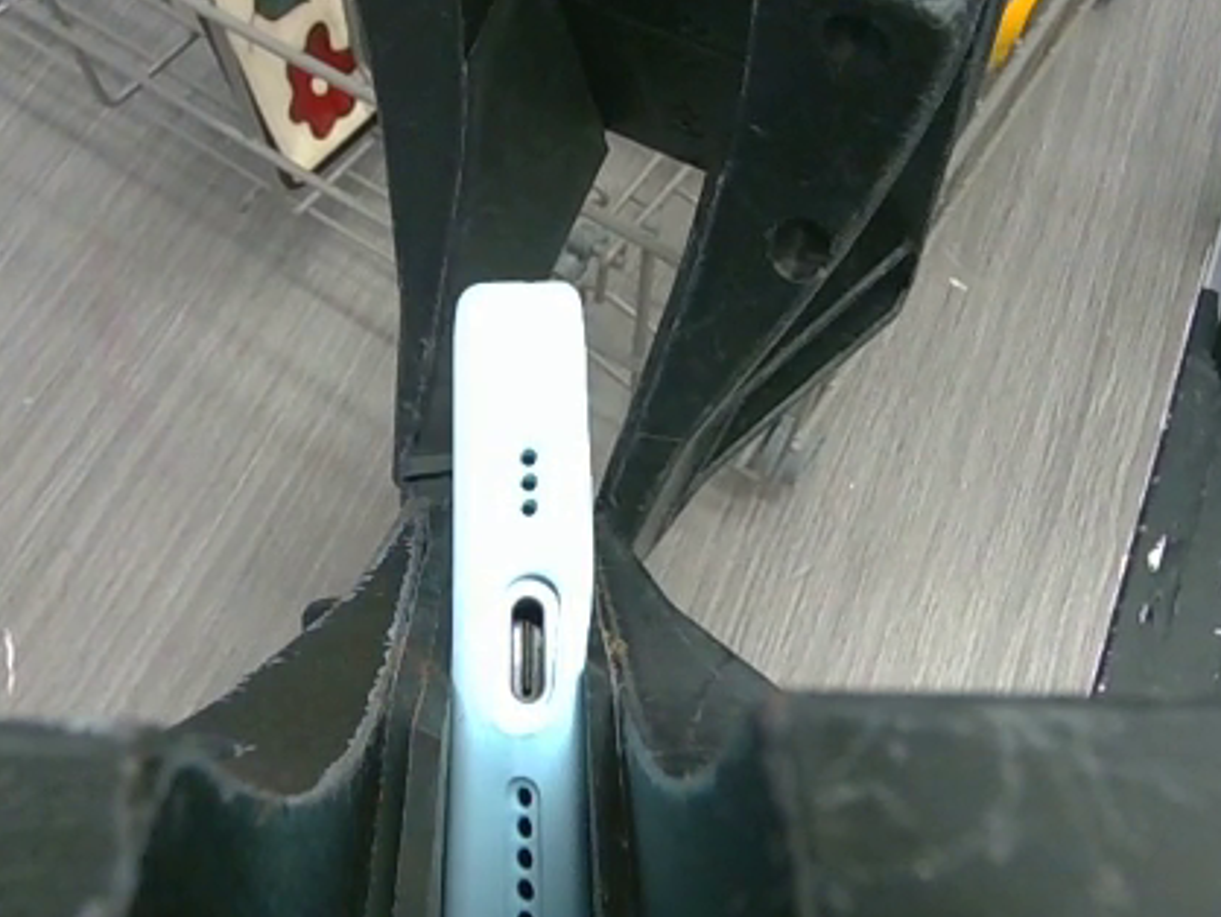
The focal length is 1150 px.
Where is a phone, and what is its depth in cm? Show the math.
Location: (518, 871)
Endpoints: (454, 683), (582, 683)
Apparent span = 582 - 454 = 128 px
True span ≈ 1.0 cm
Depth = focal length × true span / apparent span = 1150 × 1.0 / 128 = 9.0 cm
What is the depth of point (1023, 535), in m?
0.447
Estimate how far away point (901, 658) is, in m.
0.427
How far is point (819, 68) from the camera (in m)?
0.123
